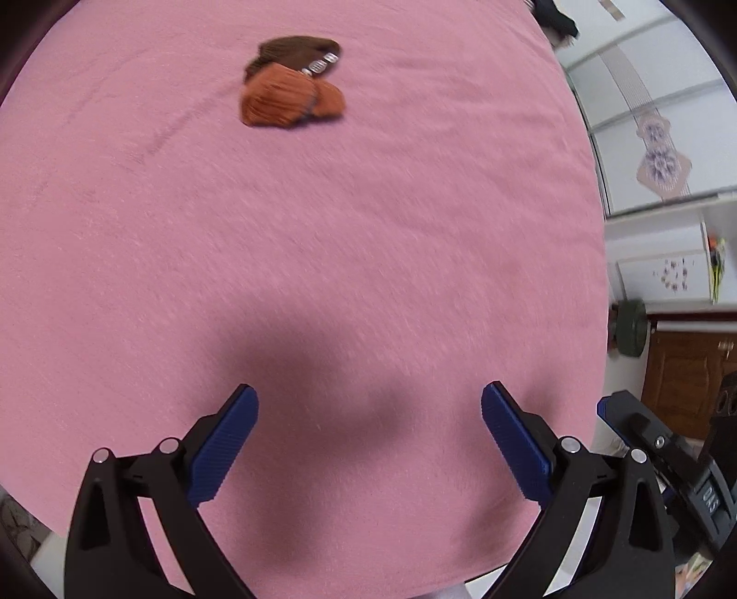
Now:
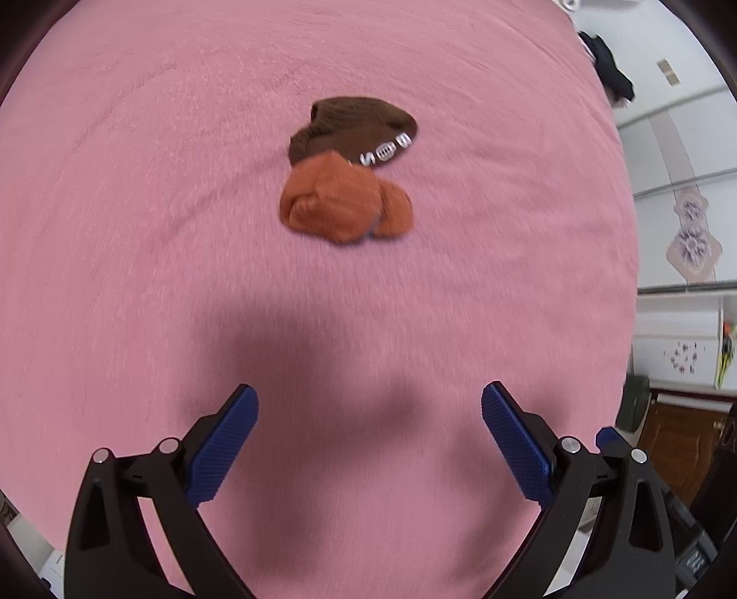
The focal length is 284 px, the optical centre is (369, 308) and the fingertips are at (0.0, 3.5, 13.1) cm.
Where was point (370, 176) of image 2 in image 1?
[304, 76]
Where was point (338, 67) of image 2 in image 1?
[275, 26]
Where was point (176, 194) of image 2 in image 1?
[159, 121]
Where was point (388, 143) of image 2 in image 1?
[319, 60]
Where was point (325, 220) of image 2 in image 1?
[274, 106]
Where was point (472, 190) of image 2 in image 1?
[397, 87]
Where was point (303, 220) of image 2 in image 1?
[257, 110]
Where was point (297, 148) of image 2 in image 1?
[249, 73]
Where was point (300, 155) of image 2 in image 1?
[252, 76]
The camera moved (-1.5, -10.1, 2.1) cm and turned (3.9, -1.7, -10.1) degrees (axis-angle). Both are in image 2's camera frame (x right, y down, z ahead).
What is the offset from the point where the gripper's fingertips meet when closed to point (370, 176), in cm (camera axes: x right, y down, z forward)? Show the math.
Same point in image 1: (304, 76)
Lens distortion: too large to triangulate
Depth by eye ≈ 16.2 cm
Right of the camera ≈ 0.1 cm
Down from the camera ≈ -8.1 cm
Offset = (right, down, depth) - fingertips = (0.1, -8.1, 16.2) - (0.0, 3.5, 13.1) = (0.1, -11.6, 3.1) cm
If I closed now, would that point be between the fingertips? no
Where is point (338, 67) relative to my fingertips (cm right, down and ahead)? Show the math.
Same point in image 1: (275, 26)
Lens distortion: too large to triangulate
Depth by eye ≈ 18.2 cm
Right of the camera ≈ -2.7 cm
Down from the camera ≈ -21.2 cm
Offset = (right, down, depth) - fingertips = (-2.7, -21.2, 18.2) - (0.0, 3.5, 13.1) = (-2.7, -24.7, 5.1) cm
If I closed now, would that point be between the fingertips? no
